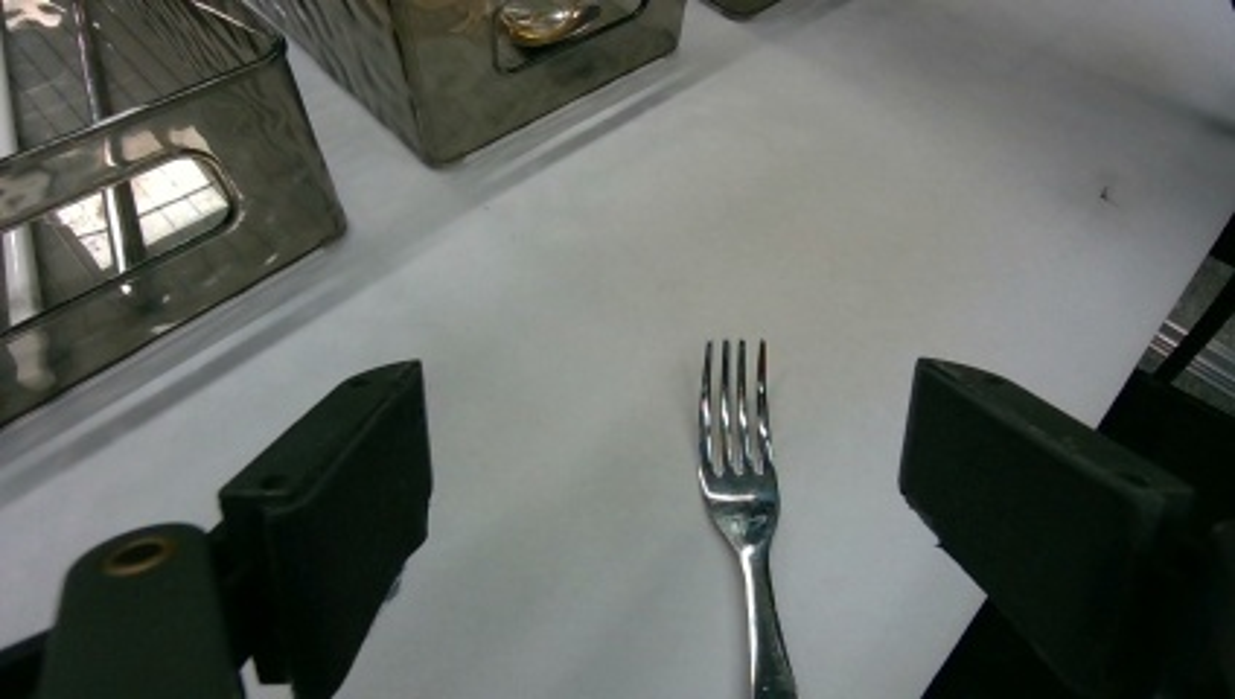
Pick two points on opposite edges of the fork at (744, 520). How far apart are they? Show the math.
Actual span ≈ 1.9 cm
Edge pixels: (715, 523), (776, 517)
Span in the image = √((776 - 715)² + (523 - 517)²) = 61 px
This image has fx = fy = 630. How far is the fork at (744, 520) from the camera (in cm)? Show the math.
Distance from the camera = focal length · actual span / span in the image = 630 · 1.9 / 61 = 19.6 cm
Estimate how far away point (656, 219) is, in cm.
25.7
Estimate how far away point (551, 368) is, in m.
0.217
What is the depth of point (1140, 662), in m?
0.064
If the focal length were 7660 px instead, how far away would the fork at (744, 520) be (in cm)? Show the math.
Distance from the camera = focal length · actual span / span in the image = 7660 · 1.9 / 61 = 238.6 cm
